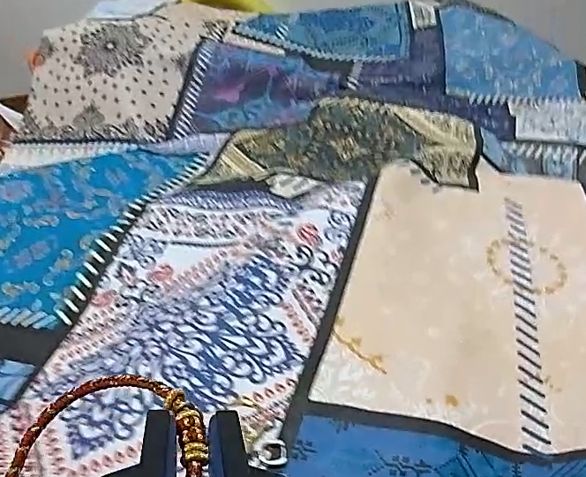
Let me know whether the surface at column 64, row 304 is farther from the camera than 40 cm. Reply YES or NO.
NO
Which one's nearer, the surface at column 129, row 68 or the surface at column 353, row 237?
surface at column 353, row 237
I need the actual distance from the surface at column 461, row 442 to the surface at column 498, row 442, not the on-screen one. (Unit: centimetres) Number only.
1.9
